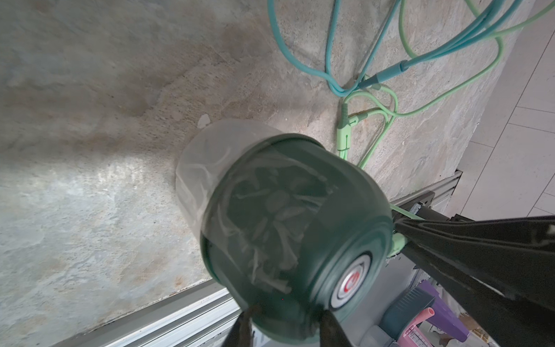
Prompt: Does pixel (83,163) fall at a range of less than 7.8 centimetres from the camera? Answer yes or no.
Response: No

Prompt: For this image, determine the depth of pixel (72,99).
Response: Approximately 10.7 centimetres

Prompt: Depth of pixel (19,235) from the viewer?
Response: Approximately 11.3 centimetres

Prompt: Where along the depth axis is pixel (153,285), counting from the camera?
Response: Approximately 16.8 centimetres

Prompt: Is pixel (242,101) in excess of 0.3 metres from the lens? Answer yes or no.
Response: No

